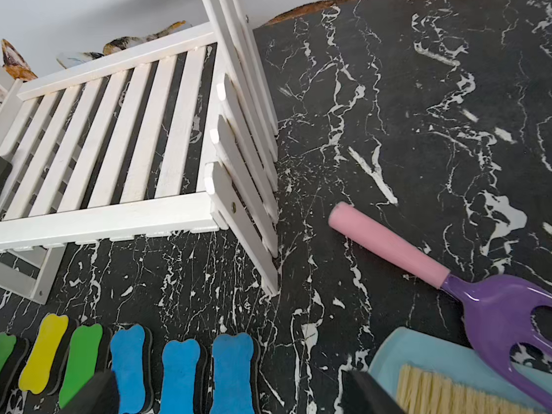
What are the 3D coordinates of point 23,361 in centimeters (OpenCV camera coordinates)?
(-28.1, 16.1, 33.8)

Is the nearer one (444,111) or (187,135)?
(187,135)

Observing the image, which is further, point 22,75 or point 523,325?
point 22,75

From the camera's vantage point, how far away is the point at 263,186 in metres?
0.318

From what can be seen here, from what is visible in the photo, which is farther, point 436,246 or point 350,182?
point 350,182

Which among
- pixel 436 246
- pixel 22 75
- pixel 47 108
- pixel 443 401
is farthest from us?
pixel 22 75

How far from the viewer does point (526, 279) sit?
28.2 cm

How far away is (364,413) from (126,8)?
653 millimetres

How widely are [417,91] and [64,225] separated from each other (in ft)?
1.243

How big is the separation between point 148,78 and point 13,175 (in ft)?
0.528

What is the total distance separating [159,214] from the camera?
0.214m

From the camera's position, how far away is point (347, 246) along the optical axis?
326 millimetres

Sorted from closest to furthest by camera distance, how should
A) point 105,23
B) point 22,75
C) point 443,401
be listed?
point 443,401
point 105,23
point 22,75

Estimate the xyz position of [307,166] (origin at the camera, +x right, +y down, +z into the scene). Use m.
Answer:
(0.032, -0.043, 0.381)

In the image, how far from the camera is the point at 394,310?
11.47 inches

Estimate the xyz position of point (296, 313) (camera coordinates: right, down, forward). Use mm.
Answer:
(15, 89, 307)

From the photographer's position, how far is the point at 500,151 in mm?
338

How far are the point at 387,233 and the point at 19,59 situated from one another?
765mm

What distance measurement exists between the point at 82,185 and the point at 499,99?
40.7 centimetres

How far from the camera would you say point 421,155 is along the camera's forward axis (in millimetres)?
356

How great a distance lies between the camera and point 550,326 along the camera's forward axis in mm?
266

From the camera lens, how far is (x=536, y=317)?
269 millimetres

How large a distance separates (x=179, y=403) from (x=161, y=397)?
0.018m
